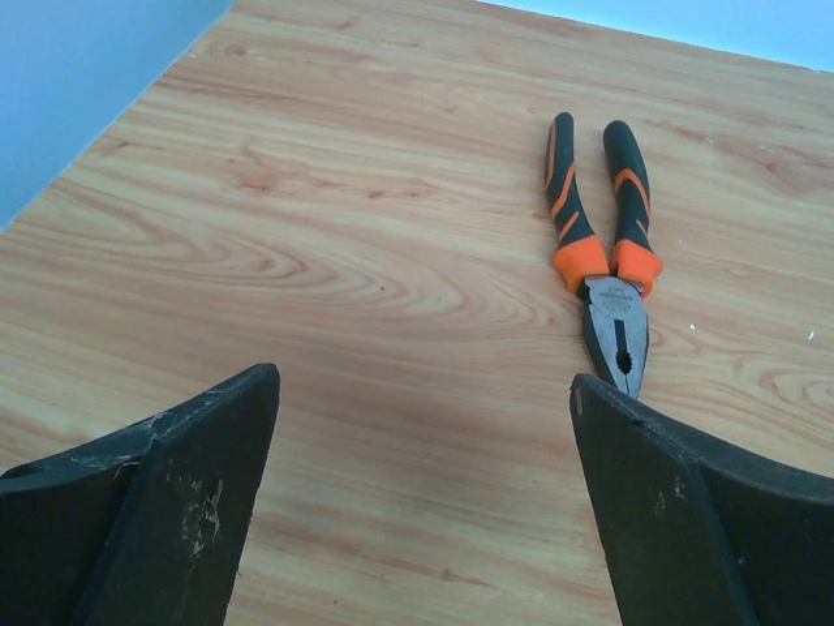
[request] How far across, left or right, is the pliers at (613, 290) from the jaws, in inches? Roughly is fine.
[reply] About 4 inches to the right.
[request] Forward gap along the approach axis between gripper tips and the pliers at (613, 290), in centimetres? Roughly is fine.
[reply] It's 9 centimetres.
